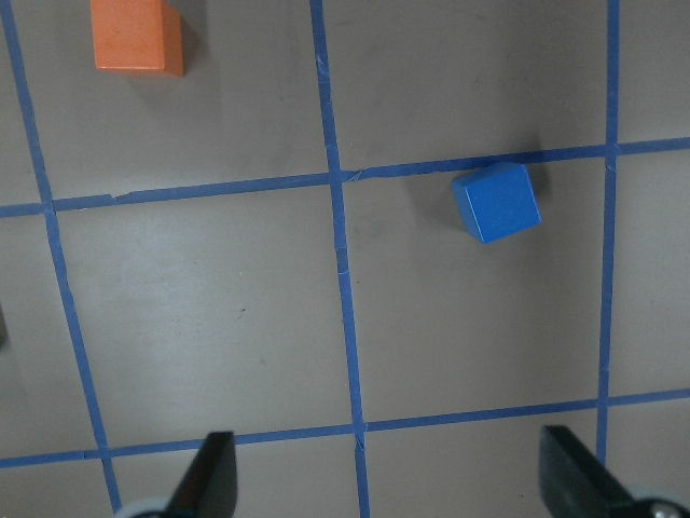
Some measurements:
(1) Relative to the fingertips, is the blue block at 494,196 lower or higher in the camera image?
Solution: higher
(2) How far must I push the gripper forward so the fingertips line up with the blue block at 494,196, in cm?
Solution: 23.1
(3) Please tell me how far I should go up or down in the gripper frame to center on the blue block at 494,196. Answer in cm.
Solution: up by 8.5
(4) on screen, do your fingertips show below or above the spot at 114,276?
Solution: below
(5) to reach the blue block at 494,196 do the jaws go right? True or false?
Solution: true
